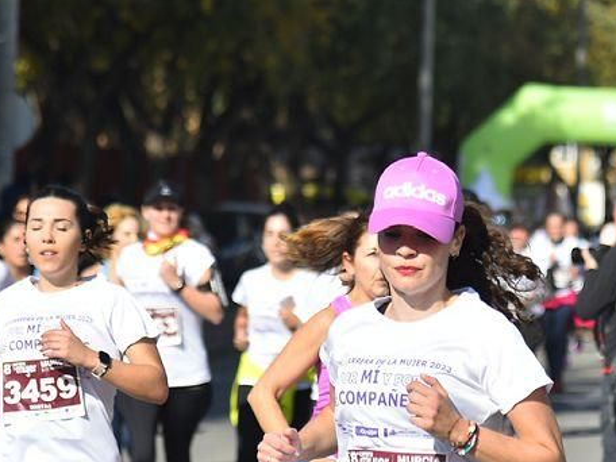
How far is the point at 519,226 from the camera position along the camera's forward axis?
913 inches

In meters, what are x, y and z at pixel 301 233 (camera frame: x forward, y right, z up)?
(6.49, -0.02, -0.01)

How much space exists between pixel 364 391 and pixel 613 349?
19.4ft

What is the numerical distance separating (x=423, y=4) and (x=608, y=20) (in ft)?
53.4

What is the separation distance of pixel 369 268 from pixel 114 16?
28.5 m

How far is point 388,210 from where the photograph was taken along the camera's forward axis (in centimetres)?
460

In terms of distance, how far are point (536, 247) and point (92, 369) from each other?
51.4ft

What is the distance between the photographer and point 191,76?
122ft

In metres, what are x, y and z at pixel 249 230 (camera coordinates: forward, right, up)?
(32.96, -0.91, 0.01)

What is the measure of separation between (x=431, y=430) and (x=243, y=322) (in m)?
6.56

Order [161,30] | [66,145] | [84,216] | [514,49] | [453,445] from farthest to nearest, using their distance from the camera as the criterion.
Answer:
[514,49]
[66,145]
[161,30]
[84,216]
[453,445]

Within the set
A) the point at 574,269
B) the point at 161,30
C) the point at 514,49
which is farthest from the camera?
the point at 514,49

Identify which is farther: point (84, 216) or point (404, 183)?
point (84, 216)

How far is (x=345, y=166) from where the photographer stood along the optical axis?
56.8 meters

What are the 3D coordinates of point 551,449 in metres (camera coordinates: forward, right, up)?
(4.60, 0.53, -0.47)

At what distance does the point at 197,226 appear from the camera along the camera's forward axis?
940 inches

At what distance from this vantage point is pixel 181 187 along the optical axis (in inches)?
1883

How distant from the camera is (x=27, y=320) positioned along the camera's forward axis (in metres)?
6.39

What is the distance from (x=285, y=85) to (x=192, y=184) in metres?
11.4

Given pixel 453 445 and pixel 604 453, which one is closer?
pixel 453 445

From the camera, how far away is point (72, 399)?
6.31 meters

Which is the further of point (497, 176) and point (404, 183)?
point (497, 176)

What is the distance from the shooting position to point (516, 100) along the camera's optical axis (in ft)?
130
